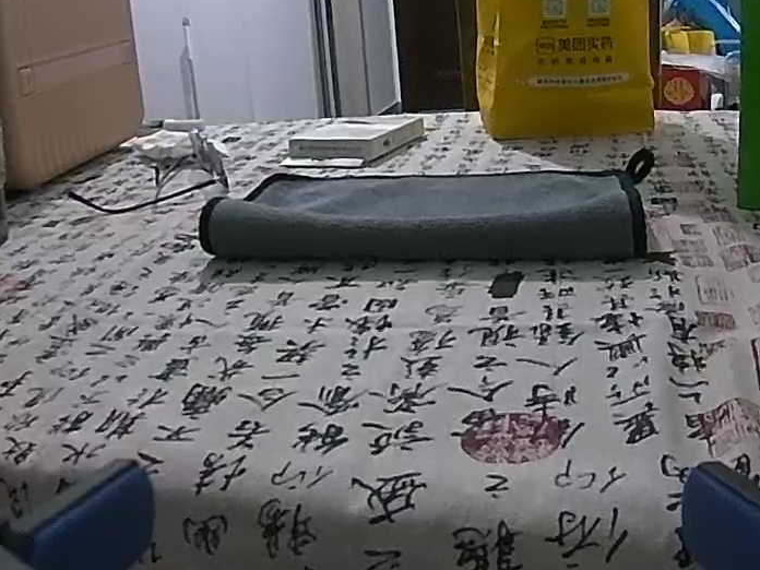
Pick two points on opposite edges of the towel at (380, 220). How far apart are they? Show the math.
Real size ≈ 29.0 cm
Endpoints: (198, 232), (643, 204)
Apparent size = √((643 - 198)² + (232 - 204)²) = 446 px
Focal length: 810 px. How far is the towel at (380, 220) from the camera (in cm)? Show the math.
Depth = focal length × real size / apparent size = 810 × 29.0 / 446 = 52.7 cm
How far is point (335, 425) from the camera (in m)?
0.335
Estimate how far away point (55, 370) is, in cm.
39.5
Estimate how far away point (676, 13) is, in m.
2.871
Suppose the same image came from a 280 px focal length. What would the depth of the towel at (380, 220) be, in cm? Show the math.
Depth = focal length × real size / apparent size = 280 × 29.0 / 446 = 18.2 cm
